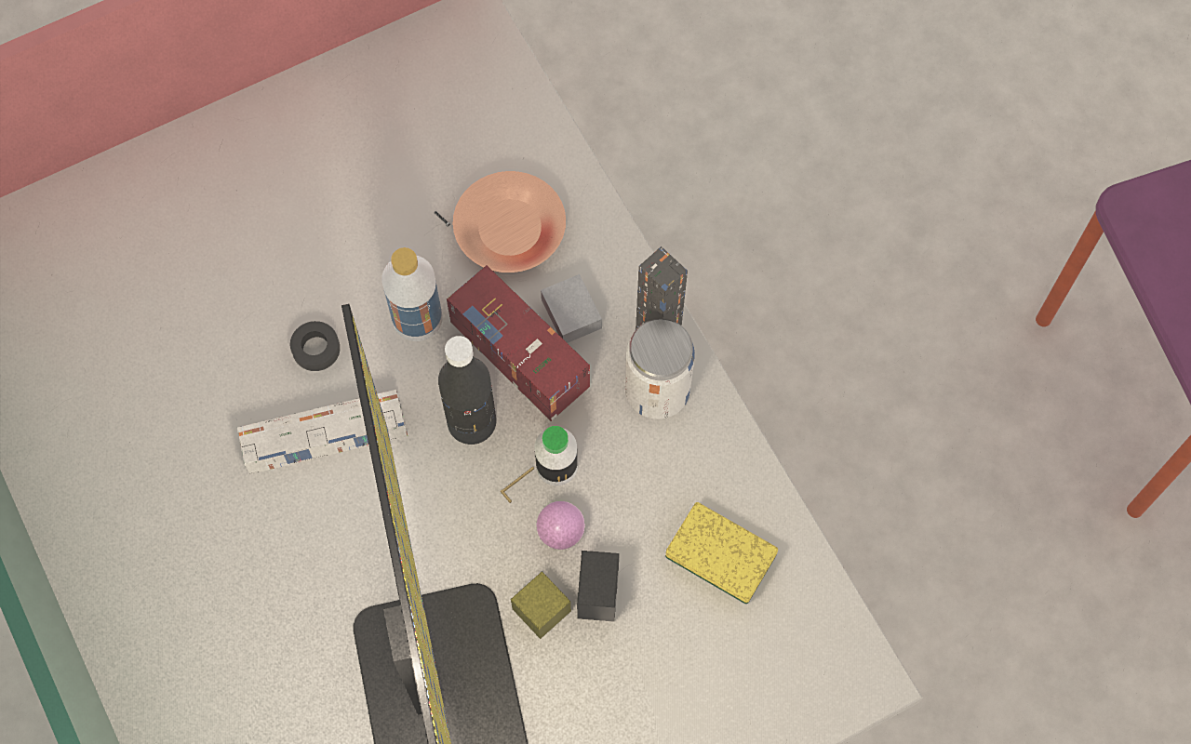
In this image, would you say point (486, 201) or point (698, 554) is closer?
point (698, 554)

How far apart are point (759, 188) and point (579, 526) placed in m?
1.41

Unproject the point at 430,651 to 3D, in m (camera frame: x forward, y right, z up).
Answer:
(1.920, -0.173, -0.293)

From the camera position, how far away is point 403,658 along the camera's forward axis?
183.6 centimetres

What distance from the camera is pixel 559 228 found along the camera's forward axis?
2.31 metres

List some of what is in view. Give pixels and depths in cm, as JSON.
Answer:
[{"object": "box", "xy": [661, 288], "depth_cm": 208.4}, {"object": "sponge", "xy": [721, 552], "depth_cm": 214.1}]

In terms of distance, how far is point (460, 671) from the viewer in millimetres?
2104

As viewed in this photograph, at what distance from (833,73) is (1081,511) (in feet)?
3.13

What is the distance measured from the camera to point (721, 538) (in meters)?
2.15

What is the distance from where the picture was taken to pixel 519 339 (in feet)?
7.19

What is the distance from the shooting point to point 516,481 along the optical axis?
7.208ft

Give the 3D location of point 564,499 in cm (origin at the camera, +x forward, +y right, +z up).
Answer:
(219.2, -3.7, -15.3)

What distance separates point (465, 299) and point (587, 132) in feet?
4.24

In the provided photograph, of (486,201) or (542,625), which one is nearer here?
(542,625)

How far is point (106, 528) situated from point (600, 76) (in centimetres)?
161.9

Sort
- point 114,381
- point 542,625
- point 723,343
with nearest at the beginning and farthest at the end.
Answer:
point 542,625, point 114,381, point 723,343

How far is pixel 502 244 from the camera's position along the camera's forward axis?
231.3cm

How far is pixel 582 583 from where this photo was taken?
2.08 meters
